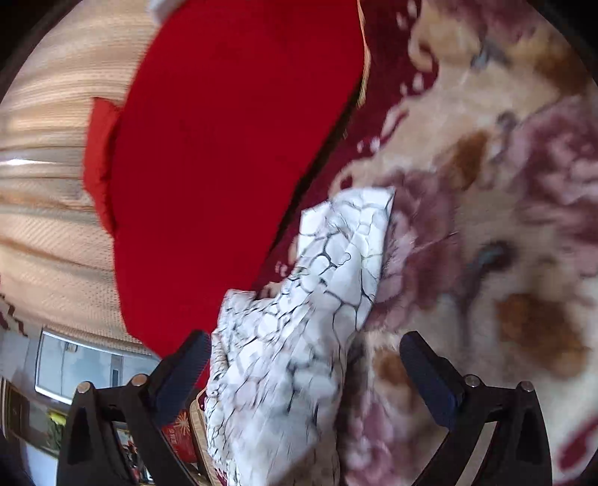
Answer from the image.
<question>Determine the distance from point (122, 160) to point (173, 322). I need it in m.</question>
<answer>0.533 m</answer>
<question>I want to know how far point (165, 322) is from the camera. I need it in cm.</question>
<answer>69.6 cm</answer>
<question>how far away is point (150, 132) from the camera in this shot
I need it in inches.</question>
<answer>14.2 in</answer>
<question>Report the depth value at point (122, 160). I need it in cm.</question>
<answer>40.3 cm</answer>
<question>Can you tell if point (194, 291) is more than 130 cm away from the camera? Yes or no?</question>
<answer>no</answer>
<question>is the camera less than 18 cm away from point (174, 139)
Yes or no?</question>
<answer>no</answer>
